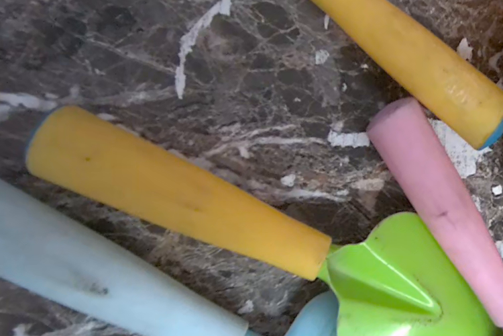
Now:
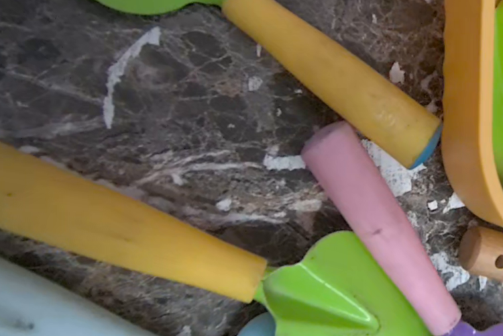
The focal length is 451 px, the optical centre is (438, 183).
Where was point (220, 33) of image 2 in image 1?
[289, 5]
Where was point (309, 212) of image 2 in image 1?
[372, 191]
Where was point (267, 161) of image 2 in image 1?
[332, 137]
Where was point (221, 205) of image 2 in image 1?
[285, 181]
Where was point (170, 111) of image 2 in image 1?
[238, 82]
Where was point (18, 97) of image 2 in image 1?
[96, 65]
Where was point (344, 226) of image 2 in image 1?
[407, 207]
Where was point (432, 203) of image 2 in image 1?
[497, 188]
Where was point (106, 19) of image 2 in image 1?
out of view
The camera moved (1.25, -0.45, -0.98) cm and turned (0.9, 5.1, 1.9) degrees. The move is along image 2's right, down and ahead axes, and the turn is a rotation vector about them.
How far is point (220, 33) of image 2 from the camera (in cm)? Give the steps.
Same point in image 1: (289, 5)
Lens distortion: small, but non-square pixels can throw off triangulation
Estimated depth ≈ 19.5 cm
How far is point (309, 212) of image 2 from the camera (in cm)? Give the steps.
Same point in image 1: (372, 191)
Lens distortion: small
With the camera's turn undone = (372, 191) rotated by (-0.9, -5.1, -1.9) degrees = (331, 201)
Disparity in x = 331 - 309 = 22 px
Pixels from centre = 331 - 438 = -107 px
Depth = (focal length * move right - pixels from centre * move ahead) / disparity = (451 * 1.25 - (-107) * (-0.98)) / 22 = (563.75 - 104.86) / 22 = 458.89 / 22 = 20.9 cm
